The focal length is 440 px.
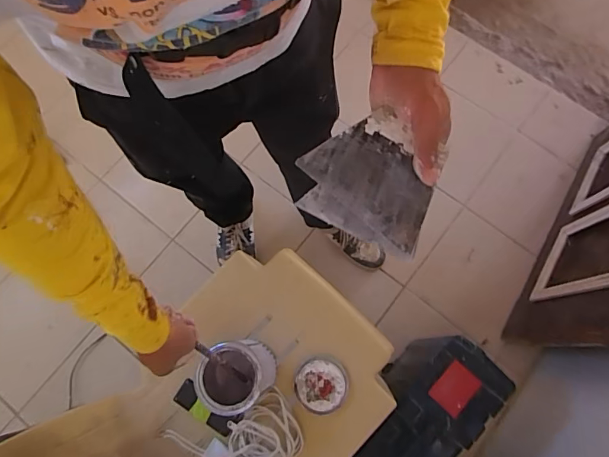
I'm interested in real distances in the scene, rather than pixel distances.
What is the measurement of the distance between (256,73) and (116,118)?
19.4 cm

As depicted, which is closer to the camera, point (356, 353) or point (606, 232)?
point (356, 353)

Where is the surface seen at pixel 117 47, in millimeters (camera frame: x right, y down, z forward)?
(-143, -139, 336)

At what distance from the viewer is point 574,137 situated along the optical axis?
1.41m

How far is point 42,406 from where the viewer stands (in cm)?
121.9

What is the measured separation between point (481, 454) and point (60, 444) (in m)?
1.04

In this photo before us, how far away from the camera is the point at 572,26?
1.84 m

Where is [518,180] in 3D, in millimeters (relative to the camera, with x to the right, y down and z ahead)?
(656, -147, 1349)

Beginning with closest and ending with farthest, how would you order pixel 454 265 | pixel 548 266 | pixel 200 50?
1. pixel 200 50
2. pixel 548 266
3. pixel 454 265

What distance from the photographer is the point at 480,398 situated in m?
0.82

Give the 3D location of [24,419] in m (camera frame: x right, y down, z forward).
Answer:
(-0.761, 0.520, 1.193)

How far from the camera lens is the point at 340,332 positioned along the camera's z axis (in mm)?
793

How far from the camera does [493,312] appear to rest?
1.25 m

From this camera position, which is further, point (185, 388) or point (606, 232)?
point (606, 232)

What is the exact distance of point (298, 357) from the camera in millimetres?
792

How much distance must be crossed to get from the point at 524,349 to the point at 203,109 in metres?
1.06

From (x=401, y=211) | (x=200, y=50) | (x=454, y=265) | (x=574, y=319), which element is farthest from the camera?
(x=454, y=265)

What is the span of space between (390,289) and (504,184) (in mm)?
484

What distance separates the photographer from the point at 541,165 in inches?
53.88

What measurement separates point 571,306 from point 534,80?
89.7 centimetres

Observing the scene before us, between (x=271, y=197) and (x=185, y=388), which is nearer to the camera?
(x=185, y=388)

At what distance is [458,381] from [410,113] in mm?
608

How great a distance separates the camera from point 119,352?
4.313ft
